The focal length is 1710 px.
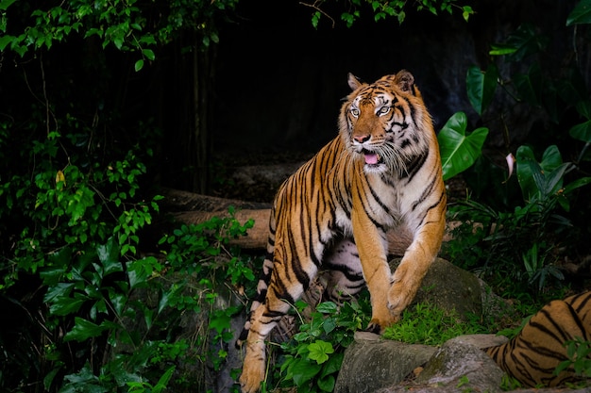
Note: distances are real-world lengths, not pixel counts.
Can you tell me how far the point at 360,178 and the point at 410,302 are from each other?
79cm

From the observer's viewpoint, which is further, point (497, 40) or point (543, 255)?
point (497, 40)

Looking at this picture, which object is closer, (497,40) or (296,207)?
(296,207)

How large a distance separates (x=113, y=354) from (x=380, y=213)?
3.61 m

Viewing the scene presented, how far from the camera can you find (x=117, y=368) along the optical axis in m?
11.3

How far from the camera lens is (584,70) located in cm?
1884

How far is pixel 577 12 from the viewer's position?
12.1 meters

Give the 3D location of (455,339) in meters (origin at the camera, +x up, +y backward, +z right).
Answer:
(-0.68, -8.16, 0.76)

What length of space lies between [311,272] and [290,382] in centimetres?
69

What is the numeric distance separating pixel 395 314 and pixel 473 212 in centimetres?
333

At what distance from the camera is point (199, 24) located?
11.7 meters

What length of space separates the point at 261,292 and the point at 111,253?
1.56 metres

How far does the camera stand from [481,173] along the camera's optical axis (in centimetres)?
1317

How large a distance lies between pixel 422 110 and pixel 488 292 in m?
1.83

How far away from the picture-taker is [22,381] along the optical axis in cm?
1336

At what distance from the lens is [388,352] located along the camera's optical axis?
29.3 feet

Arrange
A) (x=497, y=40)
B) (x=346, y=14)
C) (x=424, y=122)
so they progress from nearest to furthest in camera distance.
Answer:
(x=424, y=122) → (x=346, y=14) → (x=497, y=40)

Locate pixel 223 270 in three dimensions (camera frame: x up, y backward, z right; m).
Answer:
(-0.54, -12.29, -0.52)

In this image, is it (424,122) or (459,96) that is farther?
(459,96)

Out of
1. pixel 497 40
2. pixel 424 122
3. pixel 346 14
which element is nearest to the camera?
pixel 424 122

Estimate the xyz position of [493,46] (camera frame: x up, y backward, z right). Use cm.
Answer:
(125, -1427, 165)

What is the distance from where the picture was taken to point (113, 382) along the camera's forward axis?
11.4m

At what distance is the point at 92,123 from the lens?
1342 centimetres
